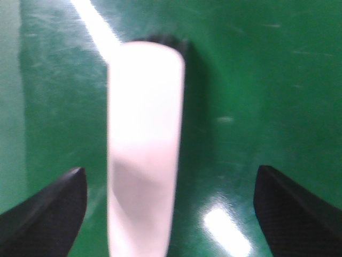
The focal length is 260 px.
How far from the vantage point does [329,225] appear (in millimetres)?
77

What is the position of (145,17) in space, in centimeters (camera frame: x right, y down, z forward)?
(-1.7, -6.9, 17.8)

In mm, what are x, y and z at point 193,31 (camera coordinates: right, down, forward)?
(15, -60, 179)

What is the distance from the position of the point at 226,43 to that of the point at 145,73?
7.6cm

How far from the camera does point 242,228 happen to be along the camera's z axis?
0.22 meters

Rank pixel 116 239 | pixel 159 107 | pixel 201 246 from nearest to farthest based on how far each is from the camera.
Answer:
pixel 159 107
pixel 116 239
pixel 201 246

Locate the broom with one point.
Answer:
[145, 134]

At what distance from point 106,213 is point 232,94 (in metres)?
0.14

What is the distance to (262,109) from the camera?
7.53 inches

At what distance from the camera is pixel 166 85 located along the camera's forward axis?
0.436 ft

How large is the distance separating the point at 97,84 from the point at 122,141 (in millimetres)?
66

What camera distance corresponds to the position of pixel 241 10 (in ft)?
0.57

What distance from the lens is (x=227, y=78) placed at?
187 mm

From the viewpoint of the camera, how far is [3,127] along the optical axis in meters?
0.21

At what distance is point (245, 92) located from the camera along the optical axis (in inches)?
7.43

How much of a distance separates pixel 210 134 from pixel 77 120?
10.1cm

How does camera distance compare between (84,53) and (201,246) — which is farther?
(201,246)

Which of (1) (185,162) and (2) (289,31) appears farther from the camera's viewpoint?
(1) (185,162)
